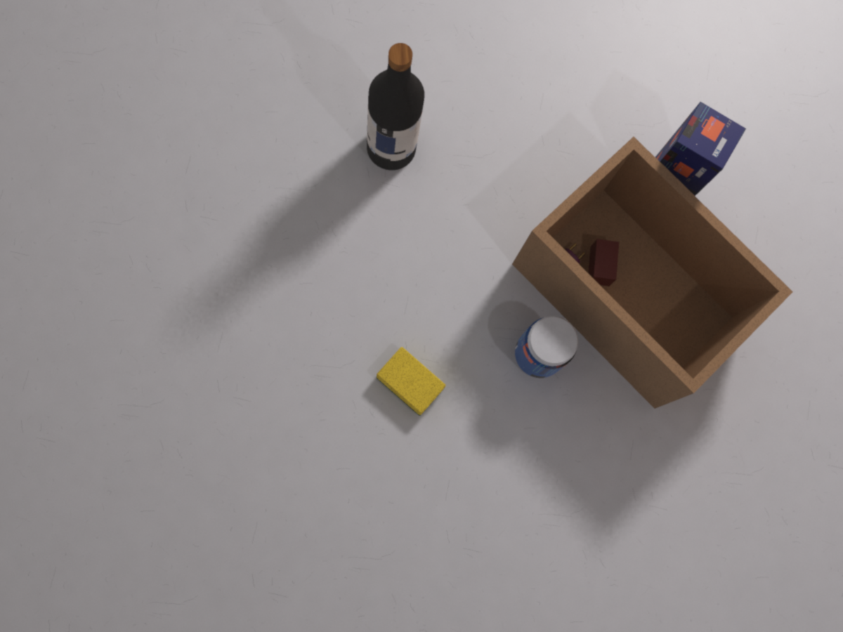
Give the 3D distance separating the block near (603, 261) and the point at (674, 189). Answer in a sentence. distance from the block near (603, 261) to the point at (674, 189) is roughly 0.16 m
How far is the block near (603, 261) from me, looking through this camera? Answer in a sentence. The depth of the block near (603, 261) is 1.43 m.
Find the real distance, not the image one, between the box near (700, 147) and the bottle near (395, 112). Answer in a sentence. The vector from the box near (700, 147) to the bottle near (395, 112) has a length of 0.41 m.
